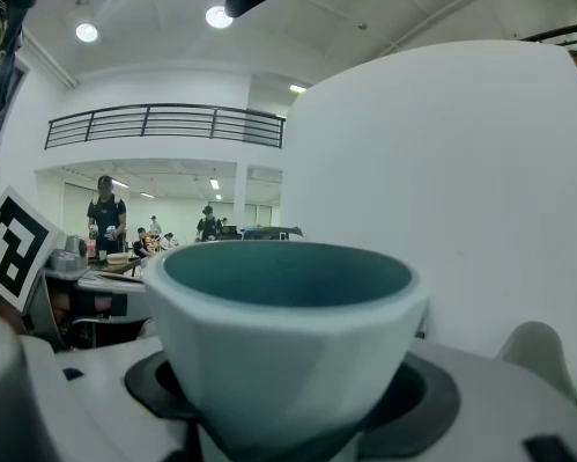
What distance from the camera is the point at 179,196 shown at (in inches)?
225.28

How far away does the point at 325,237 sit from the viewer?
1.966 metres

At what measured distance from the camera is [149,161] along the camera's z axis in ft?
9.841

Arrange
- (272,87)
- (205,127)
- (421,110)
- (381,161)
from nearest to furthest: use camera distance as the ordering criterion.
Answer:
(421,110) → (381,161) → (205,127) → (272,87)

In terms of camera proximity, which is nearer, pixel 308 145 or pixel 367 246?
pixel 367 246

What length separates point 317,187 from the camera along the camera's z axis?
2.204 meters

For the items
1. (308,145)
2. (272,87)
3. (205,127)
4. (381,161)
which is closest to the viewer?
(381,161)

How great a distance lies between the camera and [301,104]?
2830 mm

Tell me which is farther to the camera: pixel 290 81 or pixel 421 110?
pixel 290 81

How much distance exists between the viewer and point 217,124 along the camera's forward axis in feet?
10.894

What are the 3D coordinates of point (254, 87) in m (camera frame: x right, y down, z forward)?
(-0.875, -3.898, 4.019)

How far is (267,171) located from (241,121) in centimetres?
130.8

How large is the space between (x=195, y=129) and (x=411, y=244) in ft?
13.594

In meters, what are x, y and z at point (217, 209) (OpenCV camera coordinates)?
(-2.723, -0.878, 6.502)

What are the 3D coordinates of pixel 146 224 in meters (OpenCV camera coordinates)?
(-5.186, -0.338, 5.354)

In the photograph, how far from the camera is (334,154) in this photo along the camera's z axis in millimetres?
1870

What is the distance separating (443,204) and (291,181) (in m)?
2.537

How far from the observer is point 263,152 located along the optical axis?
138.23 inches

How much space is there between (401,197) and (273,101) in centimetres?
489.7

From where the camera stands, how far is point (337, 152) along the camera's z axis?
5.991 ft

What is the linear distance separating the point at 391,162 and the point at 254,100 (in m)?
4.609

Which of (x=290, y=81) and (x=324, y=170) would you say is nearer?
(x=324, y=170)

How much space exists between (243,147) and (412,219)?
3.365 meters
